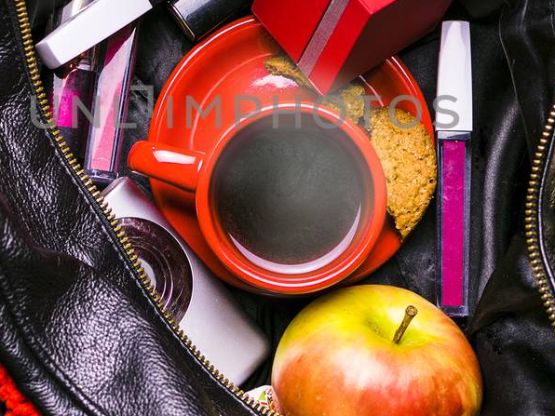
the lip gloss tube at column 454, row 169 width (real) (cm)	1.2
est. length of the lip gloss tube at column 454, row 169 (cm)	10.9
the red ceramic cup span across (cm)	6.8
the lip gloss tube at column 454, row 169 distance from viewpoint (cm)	46.5
